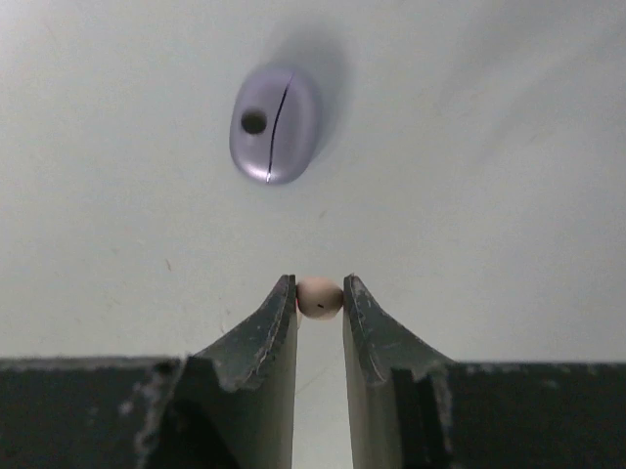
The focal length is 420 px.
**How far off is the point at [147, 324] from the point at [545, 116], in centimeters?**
27.4 centimeters

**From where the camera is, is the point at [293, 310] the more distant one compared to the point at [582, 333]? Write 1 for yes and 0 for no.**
0

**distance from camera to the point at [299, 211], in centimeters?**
25.2 centimeters

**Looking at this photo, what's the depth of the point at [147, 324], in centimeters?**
28.6 centimeters

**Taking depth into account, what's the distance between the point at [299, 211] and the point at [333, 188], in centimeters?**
2.4 centimeters

